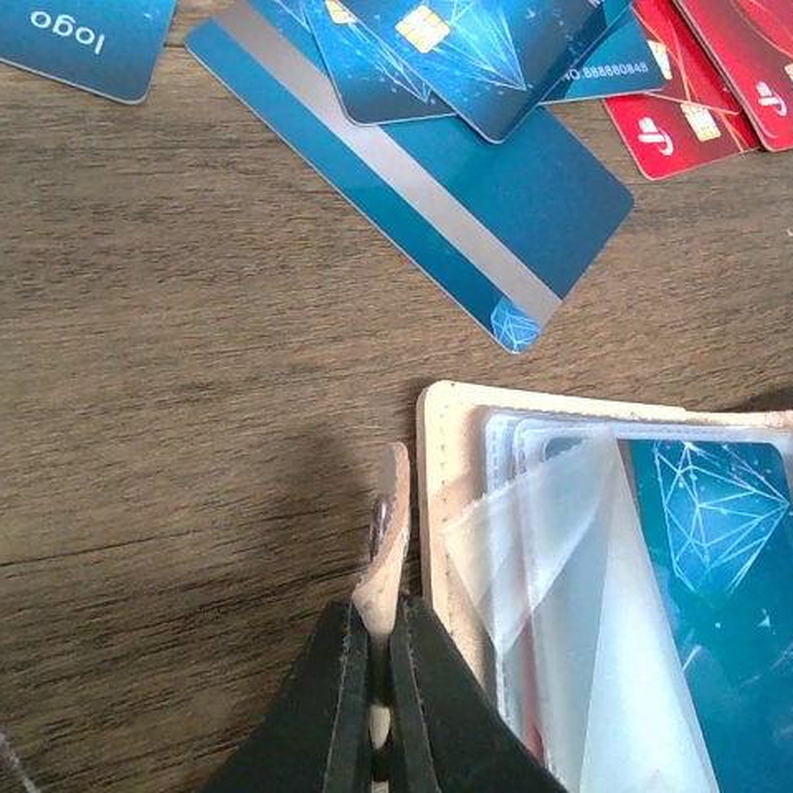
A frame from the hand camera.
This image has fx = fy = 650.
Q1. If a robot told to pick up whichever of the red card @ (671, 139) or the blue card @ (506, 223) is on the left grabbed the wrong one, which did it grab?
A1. The red card

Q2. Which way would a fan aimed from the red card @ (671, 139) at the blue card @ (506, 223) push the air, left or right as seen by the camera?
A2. Left

